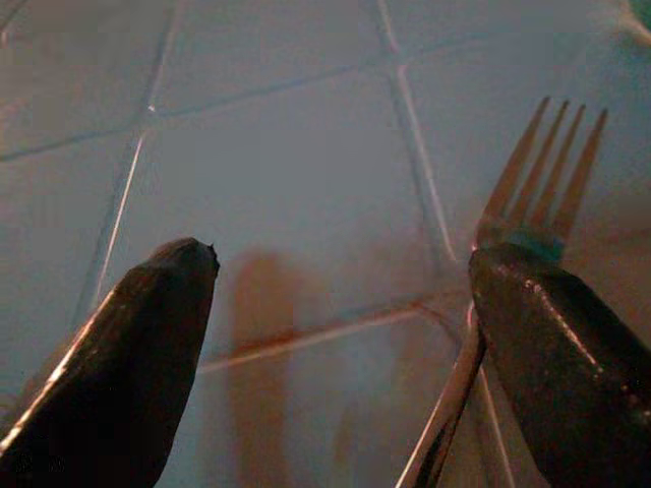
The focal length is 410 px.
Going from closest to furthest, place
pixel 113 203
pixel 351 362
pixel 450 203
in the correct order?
pixel 351 362 → pixel 450 203 → pixel 113 203

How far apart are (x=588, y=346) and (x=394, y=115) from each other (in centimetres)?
10.1

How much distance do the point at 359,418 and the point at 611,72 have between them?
0.138 metres

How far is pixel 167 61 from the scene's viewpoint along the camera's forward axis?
191mm

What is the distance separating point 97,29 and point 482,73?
201mm

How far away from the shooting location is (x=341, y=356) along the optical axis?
98 millimetres

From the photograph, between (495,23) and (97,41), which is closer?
(495,23)

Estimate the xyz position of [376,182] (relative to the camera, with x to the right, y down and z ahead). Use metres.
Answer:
(0.016, -0.017, 0.127)

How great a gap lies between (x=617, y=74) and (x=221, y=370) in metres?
0.154

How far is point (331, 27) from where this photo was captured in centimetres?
18.3

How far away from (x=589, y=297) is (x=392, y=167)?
0.073 meters

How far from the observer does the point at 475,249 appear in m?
0.109

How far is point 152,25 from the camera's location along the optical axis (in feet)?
0.704

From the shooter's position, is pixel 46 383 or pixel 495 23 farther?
pixel 495 23

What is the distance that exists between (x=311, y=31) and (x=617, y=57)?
119mm

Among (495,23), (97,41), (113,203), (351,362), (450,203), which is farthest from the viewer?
(97,41)

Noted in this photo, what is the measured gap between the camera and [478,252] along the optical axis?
97 millimetres

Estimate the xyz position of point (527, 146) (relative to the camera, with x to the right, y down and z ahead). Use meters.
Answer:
(0.062, -0.028, 0.125)

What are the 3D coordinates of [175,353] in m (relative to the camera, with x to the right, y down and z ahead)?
(-0.027, 0.021, 0.075)

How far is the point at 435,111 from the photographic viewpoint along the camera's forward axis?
0.461 ft

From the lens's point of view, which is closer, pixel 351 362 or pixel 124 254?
pixel 351 362

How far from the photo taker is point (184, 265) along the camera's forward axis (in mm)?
83

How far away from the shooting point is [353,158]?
13.4 cm
